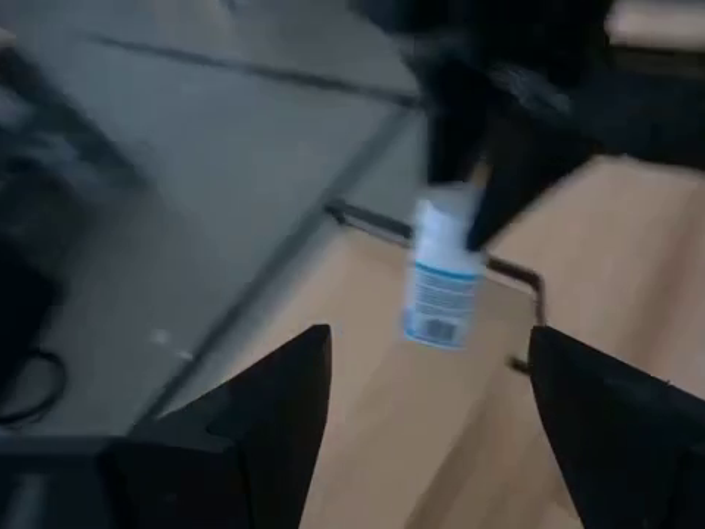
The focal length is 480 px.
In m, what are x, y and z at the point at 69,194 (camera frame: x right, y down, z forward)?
(-1.568, -0.389, 2.792)

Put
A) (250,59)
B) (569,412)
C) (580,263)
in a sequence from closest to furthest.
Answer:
1. (569,412)
2. (580,263)
3. (250,59)

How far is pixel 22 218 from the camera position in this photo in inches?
106.38

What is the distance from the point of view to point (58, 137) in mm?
2637

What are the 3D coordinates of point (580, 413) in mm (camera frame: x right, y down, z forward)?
(41, 26, 81)

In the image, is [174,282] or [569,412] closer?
[569,412]

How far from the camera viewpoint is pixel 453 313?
0.248m

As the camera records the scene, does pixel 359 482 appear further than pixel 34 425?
No

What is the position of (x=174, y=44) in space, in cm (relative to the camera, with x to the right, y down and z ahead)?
(-125.4, -155.6, 349.0)

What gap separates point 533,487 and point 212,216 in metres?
2.015

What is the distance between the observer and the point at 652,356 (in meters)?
0.417

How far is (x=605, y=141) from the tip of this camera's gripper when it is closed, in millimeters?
86

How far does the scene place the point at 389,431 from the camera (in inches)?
12.80

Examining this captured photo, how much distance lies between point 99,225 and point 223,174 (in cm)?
70.6

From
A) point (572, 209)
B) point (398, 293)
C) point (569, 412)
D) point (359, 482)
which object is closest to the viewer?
point (569, 412)

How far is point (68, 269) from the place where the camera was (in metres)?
2.376

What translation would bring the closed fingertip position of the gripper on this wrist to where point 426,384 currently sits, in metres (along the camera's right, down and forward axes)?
(0.033, 0.065, 0.225)

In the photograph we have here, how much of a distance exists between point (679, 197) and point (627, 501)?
0.548 metres

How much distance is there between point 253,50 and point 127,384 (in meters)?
2.152

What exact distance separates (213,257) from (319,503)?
1.818 m

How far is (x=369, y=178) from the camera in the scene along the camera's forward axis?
1971 millimetres

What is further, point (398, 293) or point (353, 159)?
point (353, 159)

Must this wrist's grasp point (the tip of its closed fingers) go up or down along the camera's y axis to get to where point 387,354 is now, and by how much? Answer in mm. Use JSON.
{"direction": "down", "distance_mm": 48}

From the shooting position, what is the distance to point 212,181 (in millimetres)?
2373

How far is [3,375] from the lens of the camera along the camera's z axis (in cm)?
199.8

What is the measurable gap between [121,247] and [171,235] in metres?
0.279

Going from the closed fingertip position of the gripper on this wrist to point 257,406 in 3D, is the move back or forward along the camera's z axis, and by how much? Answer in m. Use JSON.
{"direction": "back", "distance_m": 0.039}
